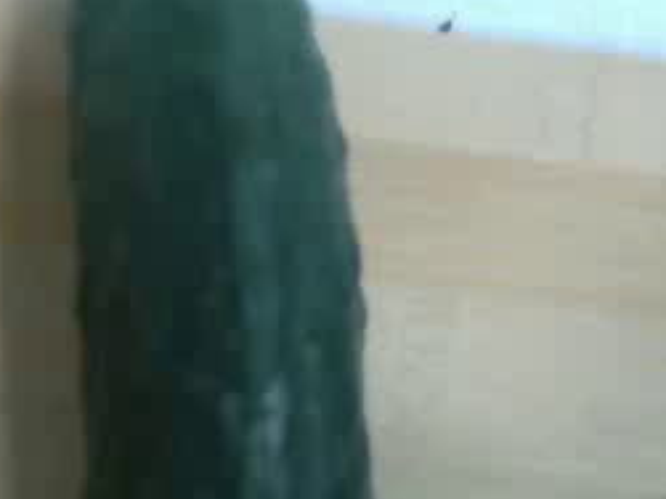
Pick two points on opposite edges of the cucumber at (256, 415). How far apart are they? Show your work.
Actual span ≈ 3.5 cm
Opposite edges: (85, 420), (361, 413)
Apparent span = √((361 − 85)² + (420 − 413)²) = 276 px
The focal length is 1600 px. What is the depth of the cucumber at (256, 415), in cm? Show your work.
Depth = focal length × actual span / apparent span = 1600 × 3.5 / 276 = 20.3 cm
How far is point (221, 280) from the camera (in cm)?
19.0
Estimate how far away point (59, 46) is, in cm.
25.2
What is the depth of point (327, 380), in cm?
18.9
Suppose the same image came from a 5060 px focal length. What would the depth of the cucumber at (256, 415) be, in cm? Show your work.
Depth = focal length × actual span / apparent span = 5060 × 3.5 / 276 = 64.2 cm
